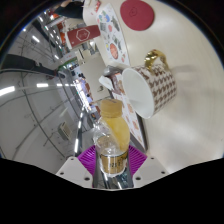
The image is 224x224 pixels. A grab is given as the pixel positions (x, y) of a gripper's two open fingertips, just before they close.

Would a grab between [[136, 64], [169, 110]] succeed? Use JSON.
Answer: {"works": true}

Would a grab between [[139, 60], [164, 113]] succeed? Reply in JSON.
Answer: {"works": true}

